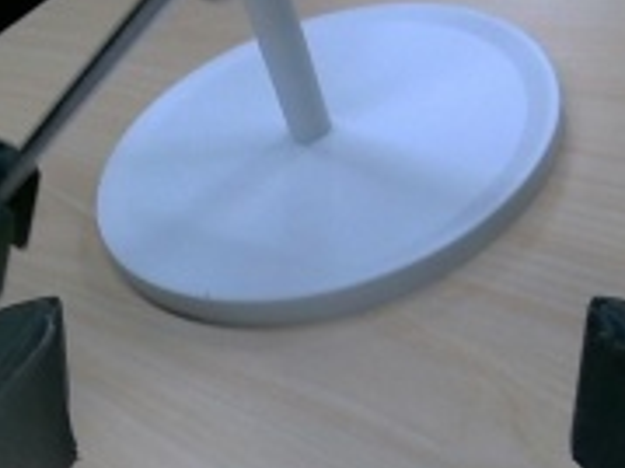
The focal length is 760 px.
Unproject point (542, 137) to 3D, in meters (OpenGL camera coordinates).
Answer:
(0.086, 0.035, -0.295)

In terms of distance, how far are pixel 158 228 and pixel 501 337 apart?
151mm

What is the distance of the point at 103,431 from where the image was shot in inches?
10.23

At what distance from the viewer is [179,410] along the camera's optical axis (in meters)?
0.26

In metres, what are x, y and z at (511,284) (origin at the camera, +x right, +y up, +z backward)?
(0.067, -0.017, -0.261)

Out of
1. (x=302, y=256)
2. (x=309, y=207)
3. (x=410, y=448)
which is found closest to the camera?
(x=410, y=448)

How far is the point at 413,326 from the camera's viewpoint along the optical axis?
258 mm

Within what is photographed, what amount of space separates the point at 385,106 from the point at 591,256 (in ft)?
0.40

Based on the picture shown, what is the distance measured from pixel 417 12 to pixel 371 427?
0.775 ft

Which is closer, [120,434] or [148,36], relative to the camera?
[120,434]

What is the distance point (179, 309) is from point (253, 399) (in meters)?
0.06

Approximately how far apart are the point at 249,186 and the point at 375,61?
95 millimetres

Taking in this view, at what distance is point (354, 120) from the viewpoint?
342 mm

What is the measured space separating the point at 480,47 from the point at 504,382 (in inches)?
6.97

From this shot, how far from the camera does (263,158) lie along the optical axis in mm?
339

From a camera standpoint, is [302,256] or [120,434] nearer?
[120,434]

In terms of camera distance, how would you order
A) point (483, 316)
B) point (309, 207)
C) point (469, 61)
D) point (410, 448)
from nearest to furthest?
1. point (410, 448)
2. point (483, 316)
3. point (309, 207)
4. point (469, 61)

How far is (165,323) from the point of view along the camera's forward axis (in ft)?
0.96

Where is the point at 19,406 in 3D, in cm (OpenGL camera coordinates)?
(-3.2, -1.9, -7.9)

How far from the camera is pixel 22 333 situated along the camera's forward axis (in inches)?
3.44

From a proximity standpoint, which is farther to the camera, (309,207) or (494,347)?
(309,207)

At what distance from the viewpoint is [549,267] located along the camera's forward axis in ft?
0.86

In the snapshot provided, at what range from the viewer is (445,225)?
0.27 m
